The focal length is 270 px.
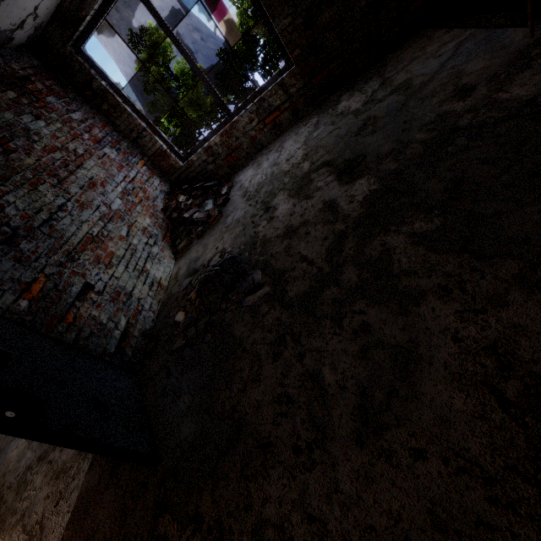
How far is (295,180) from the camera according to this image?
3.42 m

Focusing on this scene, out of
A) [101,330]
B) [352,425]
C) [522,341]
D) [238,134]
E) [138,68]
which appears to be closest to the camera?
[522,341]

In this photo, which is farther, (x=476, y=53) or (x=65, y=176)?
(x=65, y=176)

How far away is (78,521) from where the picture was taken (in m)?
2.10

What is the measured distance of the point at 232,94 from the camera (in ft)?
71.5

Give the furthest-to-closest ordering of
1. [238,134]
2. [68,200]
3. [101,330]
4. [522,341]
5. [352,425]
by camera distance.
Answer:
[238,134] → [68,200] → [101,330] → [352,425] → [522,341]

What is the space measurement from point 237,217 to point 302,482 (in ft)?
10.3

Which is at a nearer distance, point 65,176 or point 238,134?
point 65,176

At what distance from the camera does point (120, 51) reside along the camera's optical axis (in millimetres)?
66500

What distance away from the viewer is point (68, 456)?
276 centimetres

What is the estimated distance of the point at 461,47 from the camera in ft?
9.49

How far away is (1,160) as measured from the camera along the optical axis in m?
2.80

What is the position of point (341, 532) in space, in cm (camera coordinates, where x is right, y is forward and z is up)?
(29, 112, -108)

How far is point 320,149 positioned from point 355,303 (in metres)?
2.53

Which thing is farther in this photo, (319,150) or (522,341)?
(319,150)

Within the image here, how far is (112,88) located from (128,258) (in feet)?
10.0

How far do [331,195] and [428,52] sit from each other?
2.41 metres

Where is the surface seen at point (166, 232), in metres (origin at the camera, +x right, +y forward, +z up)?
(-1.73, 4.51, 0.64)

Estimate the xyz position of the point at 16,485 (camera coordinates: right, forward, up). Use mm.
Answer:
(-2863, 3049, -2425)

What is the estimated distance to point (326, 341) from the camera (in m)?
1.71

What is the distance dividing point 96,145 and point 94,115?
0.73 m

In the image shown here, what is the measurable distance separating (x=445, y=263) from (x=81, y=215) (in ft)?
12.4

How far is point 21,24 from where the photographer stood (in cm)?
344
